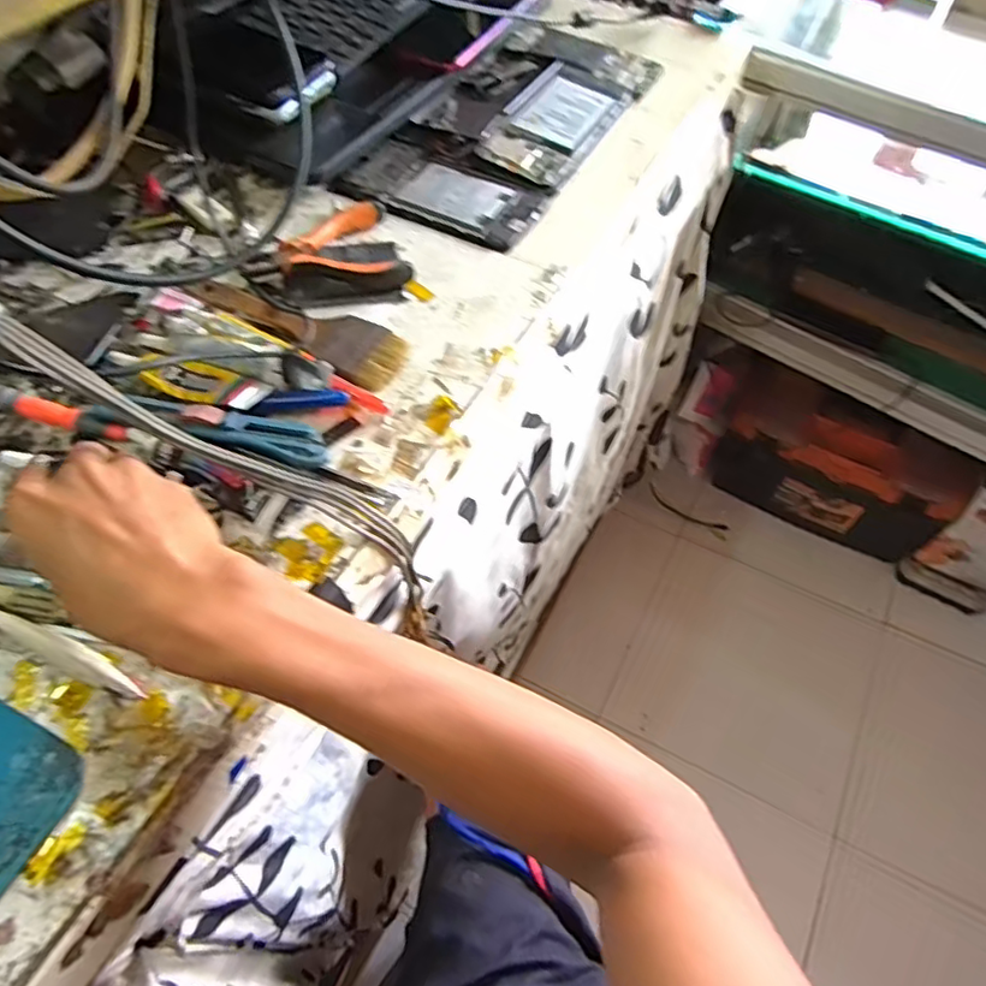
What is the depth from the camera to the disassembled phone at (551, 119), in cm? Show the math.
Edges: (590, 77), (507, 175)
Actual span across the line of sight ≈ 10.9 cm
Span in the image = √((590 - 507)² + (175 - 77)²) = 128 px
Focal length ≈ 690 px
Distance from the camera = focal length × actual span / span in the image = 690 × 10.9 / 128 = 58.8 cm
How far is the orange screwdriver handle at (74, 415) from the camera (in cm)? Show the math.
Edges: (7, 403), (127, 434)
Actual span across the line of sight ≈ 7.4 cm
Span in the image = √((127 - 7)² + (434 - 403)²) = 124 px
Distance from the camera = focal length × actual span / span in the image = 690 × 7.4 / 124 = 41.2 cm
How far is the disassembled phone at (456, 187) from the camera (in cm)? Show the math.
Edges: (362, 160), (536, 223)
Actual span across the line of sight ≈ 14.5 cm
Span in the image = √((536 - 362)² + (223 - 160)²) = 185 px
Distance from the camera = focal length × actual span / span in the image = 690 × 14.5 / 185 = 54.1 cm
